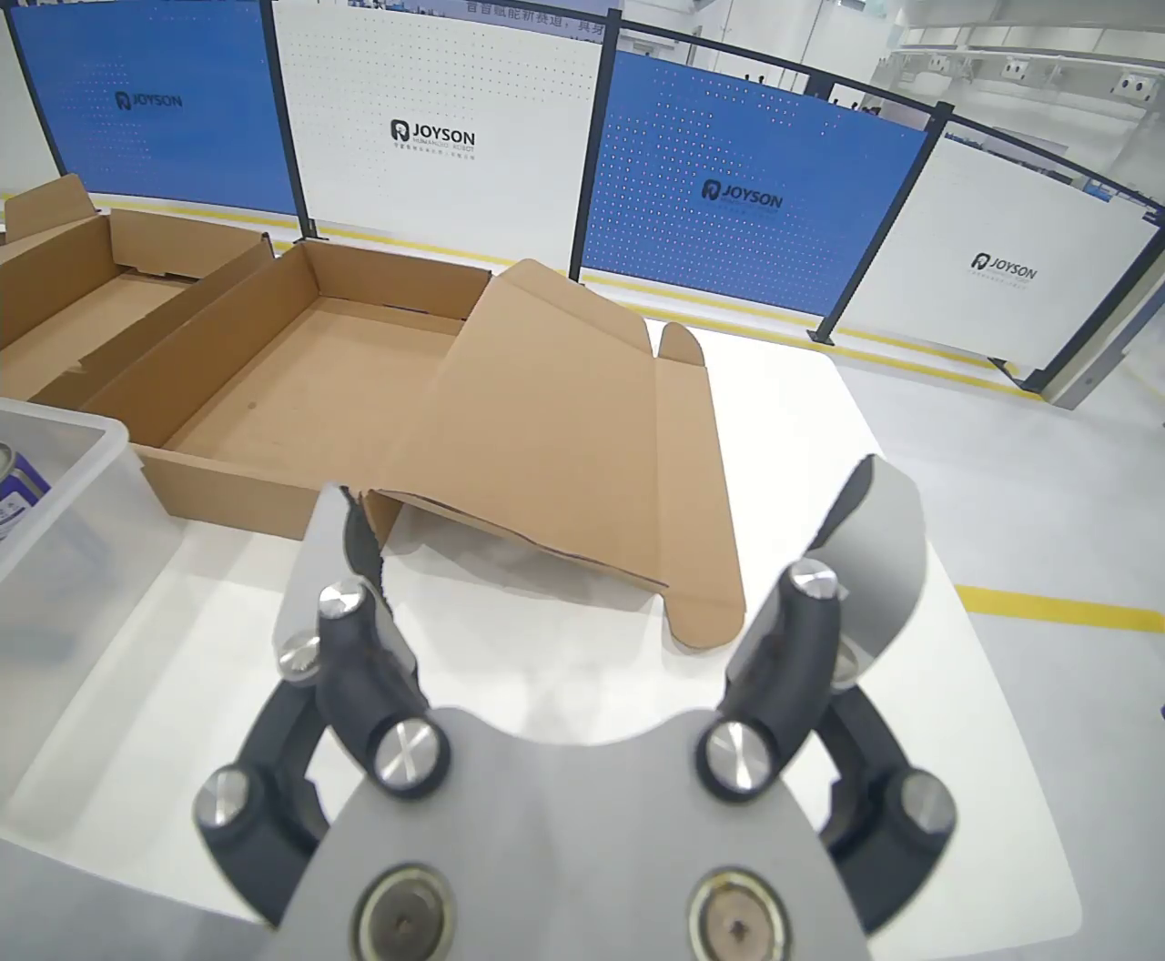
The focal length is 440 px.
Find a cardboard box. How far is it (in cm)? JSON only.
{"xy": [535, 421], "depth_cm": 34.6}
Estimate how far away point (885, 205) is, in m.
2.015
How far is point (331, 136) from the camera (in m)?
2.026
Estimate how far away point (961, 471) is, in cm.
181.3
